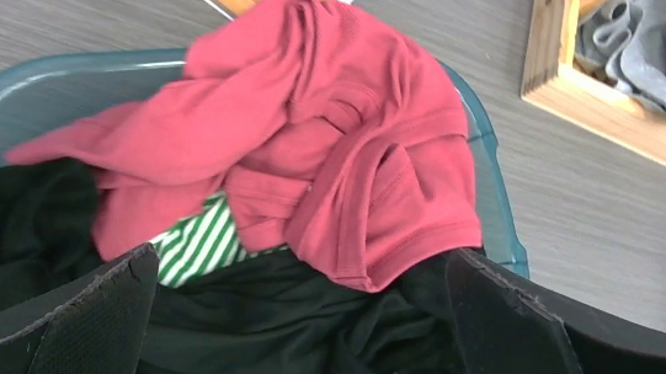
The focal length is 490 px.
What's the sideways correction so the jaws line up with the navy garment near (257, 336) in centimeters?
Left 3.3 cm
I need the approach-axis distance from the fingertips to the navy garment near (257, 336). I need it in centimeters.
Around 4.4 cm
